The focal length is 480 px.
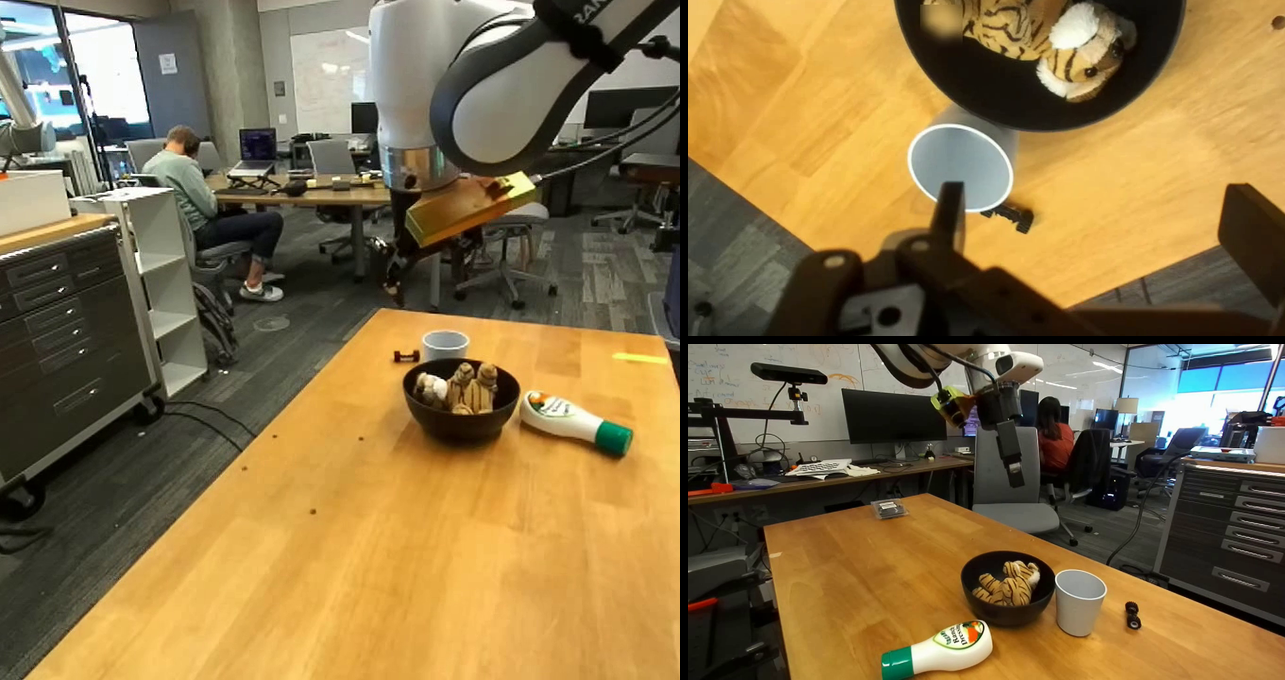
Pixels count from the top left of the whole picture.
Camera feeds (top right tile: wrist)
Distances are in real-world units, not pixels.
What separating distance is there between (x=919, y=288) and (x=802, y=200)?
472mm

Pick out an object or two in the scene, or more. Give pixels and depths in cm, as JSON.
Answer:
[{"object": "bowl", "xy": [1052, 114], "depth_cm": 32.7}]

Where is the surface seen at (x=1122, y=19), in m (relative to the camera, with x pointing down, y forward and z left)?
(-0.098, 0.310, -0.090)

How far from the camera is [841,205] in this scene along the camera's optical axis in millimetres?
530

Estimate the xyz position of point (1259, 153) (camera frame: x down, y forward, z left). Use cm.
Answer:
(-1.1, 36.4, -21.1)

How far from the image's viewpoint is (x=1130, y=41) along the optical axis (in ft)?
1.01

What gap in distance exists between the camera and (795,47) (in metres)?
0.42

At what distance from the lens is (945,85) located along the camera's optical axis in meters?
0.32

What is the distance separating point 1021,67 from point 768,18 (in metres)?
0.22

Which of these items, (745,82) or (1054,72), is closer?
(1054,72)

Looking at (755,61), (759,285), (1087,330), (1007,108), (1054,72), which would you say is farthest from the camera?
(759,285)

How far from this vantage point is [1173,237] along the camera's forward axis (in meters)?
0.44

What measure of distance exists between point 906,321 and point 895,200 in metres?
0.39

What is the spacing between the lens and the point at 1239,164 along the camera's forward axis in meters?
0.37

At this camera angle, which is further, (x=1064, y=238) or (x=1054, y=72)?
(x=1064, y=238)

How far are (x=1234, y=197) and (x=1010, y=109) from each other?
20.0cm

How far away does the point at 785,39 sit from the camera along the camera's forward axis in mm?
416

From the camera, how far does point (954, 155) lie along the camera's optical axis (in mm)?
367
